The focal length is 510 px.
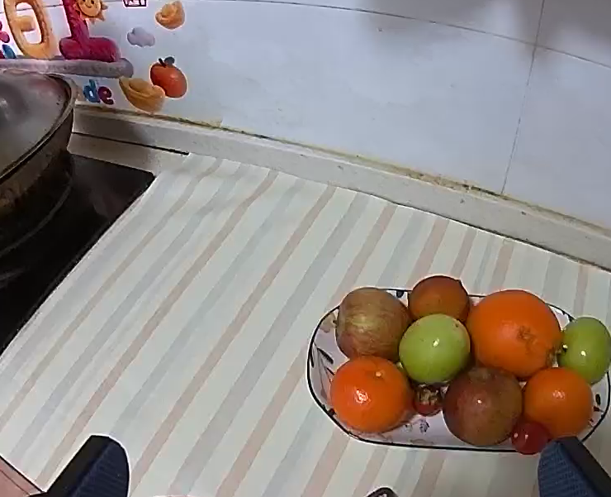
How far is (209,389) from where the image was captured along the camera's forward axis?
1.483 ft

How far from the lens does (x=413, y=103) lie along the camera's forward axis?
51.7cm

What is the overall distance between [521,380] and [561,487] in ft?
1.084

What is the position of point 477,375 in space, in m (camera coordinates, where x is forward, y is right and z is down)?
(0.371, 0.135, 0.098)

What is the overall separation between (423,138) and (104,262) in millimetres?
396

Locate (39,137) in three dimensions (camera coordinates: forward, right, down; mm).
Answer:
(498, -295, -127)

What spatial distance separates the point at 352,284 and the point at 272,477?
21.9 centimetres

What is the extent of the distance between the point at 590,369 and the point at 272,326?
0.995 feet

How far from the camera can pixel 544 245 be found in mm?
542

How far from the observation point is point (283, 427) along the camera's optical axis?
0.421 meters

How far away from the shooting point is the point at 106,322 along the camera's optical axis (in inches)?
20.21

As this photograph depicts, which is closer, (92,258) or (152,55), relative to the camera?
(92,258)

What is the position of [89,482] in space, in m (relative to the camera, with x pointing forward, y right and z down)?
(0.088, -0.045, 0.046)

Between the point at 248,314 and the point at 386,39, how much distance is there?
1.026ft

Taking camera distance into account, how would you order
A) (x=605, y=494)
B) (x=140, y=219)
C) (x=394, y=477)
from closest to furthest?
1. (x=605, y=494)
2. (x=394, y=477)
3. (x=140, y=219)

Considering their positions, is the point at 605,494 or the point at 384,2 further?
the point at 384,2

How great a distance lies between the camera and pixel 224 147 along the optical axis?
67.9 cm

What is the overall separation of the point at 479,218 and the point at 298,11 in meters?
0.309

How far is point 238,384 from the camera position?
45.3cm

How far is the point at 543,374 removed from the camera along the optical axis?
369mm

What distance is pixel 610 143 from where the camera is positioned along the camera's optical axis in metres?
0.432

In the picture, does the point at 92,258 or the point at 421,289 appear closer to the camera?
the point at 421,289

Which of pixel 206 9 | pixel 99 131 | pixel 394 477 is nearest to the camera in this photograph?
pixel 394 477
